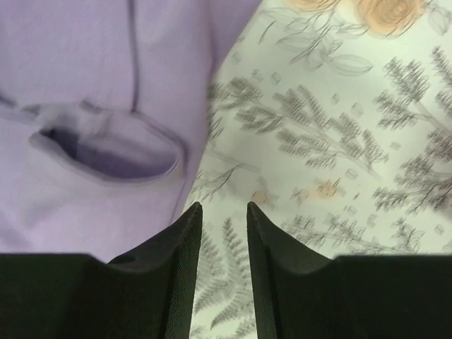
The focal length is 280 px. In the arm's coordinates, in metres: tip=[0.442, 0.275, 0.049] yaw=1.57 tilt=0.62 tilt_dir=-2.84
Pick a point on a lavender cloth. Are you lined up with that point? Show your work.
Lavender cloth: at (146, 56)
Where the gripper would land if it went straight down: (235, 187)
Offset right in the picture ≈ -0.046 m
Offset up in the picture ≈ 0.079 m
Picture right, in the arm's axes = (cos(yaw), sin(yaw)) = (cos(1.57), sin(1.57)) = (0.001, 1.000)
Picture up, in the arm's axes = (-sin(yaw), cos(yaw)) = (-1.000, 0.001)
Move = offset right × picture right + offset up × picture up = -0.046 × (0.001, 1.000) + 0.079 × (-1.000, 0.001) = (-0.079, -0.046) m
Goal = tip + move = (0.442, 0.275) + (-0.079, -0.046) = (0.363, 0.229) m
Distance to move = √((-0.079)² + (-0.046)²) = 0.091 m
Lined up (within 0.02 m)? 0.091 ≥ 0.02, so no
